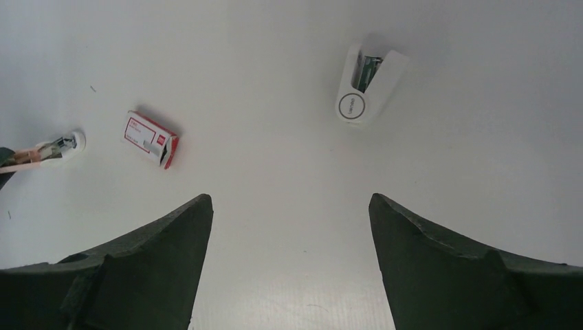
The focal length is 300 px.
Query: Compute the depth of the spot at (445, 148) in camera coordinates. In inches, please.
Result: The spot at (445, 148) sits about 9.1 inches away.
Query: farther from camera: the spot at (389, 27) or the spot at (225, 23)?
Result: The spot at (225, 23), I'd say.
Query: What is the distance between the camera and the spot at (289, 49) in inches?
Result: It's 11.1 inches away.
